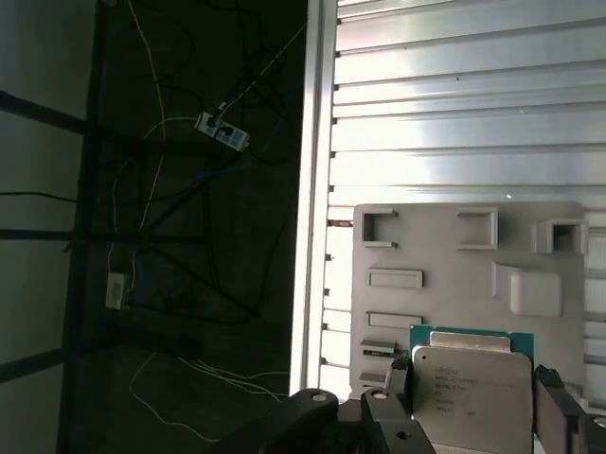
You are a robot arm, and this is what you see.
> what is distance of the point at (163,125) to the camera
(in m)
The point at (163,125) sits about 1.497 meters away.
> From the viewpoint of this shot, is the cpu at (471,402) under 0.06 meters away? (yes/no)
No
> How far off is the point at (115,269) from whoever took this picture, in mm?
The camera is 1545 millimeters from the point at (115,269).
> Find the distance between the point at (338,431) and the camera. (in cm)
I'd say 9.3 centimeters.
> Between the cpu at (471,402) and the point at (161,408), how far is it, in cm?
Approximately 155.7 centimeters.
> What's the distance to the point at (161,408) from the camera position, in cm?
I'd say 142.3 centimeters.
